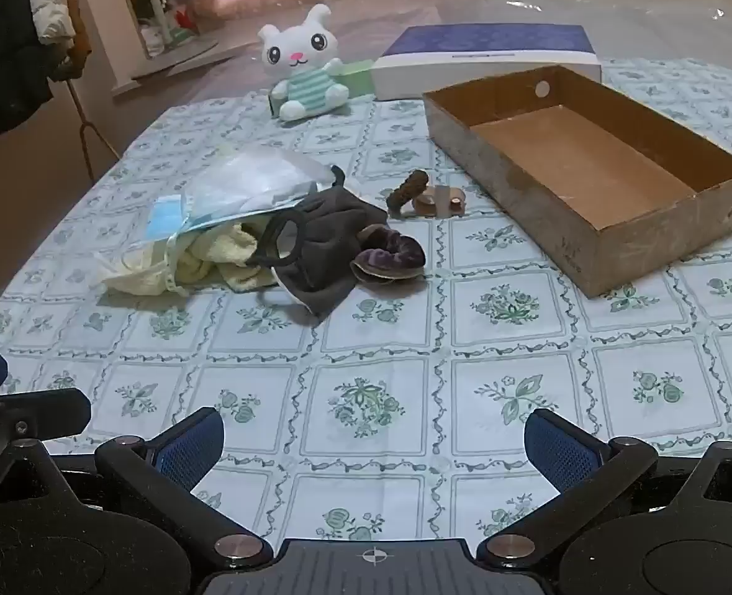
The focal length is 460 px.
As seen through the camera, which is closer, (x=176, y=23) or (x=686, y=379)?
(x=686, y=379)

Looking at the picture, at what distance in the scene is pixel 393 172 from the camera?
526mm

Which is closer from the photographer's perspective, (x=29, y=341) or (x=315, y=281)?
(x=315, y=281)

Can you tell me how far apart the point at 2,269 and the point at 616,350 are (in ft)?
5.450

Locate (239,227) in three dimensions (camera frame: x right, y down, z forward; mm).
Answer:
(-112, -62, 399)

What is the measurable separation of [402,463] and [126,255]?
364mm

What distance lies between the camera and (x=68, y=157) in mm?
1451

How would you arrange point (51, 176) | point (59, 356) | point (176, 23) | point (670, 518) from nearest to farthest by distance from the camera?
point (670, 518) → point (59, 356) → point (51, 176) → point (176, 23)

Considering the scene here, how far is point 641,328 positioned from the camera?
0.981ft

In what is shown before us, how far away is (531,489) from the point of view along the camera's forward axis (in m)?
0.246

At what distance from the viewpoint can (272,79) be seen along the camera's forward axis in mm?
688

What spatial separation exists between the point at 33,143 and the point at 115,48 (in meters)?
0.563

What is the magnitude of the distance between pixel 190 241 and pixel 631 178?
454 mm

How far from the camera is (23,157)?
1.227 meters

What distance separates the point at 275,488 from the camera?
28.0cm

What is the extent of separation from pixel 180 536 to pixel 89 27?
6.641 feet

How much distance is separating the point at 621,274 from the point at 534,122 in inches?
12.34

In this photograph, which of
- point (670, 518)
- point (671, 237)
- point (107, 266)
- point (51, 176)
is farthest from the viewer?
point (51, 176)

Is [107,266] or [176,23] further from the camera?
[176,23]

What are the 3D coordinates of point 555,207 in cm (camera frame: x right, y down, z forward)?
(14.6, -7.0, 33.3)

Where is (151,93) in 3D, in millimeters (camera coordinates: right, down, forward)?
(-851, -809, 1578)

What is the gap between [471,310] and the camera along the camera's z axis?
353 mm

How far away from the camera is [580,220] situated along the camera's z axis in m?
0.306
